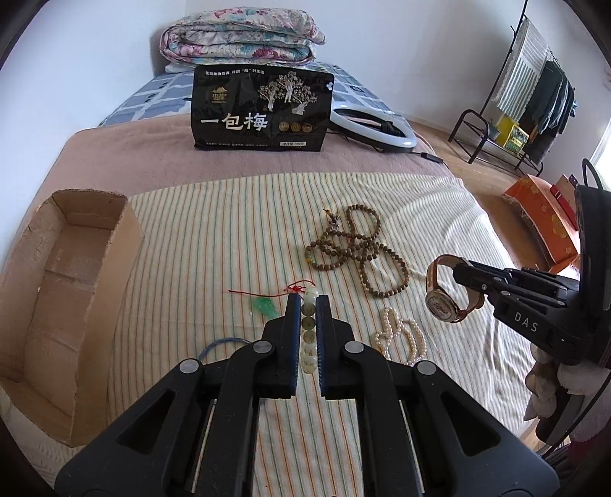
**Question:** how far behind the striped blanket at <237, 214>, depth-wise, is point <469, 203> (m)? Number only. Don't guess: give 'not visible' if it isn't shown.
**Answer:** 0.135

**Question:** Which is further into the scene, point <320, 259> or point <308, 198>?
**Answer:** point <308, 198>

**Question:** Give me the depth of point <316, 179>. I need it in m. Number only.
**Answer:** 0.355

